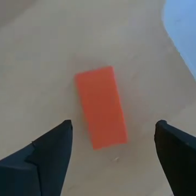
### Is the red block at pixel (101,108) small enough across to fit a 0.07 m opening?
Yes.

### longest dimension the red block at pixel (101,108)
Use metres. Leave out the unit.
0.062

